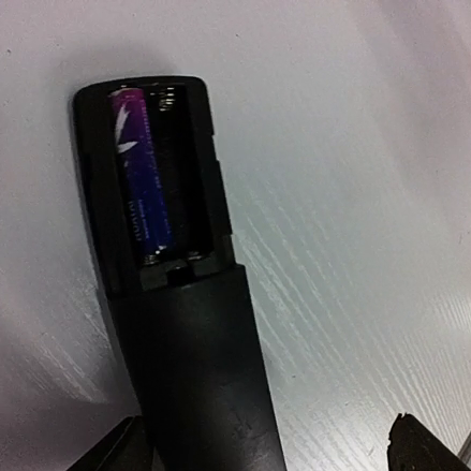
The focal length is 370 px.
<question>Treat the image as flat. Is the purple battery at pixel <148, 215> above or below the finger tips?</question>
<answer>above</answer>
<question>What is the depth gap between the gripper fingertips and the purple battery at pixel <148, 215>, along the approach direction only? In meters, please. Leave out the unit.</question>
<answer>0.021</answer>
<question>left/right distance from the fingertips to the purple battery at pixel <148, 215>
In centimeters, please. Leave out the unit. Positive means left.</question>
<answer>3.0</answer>
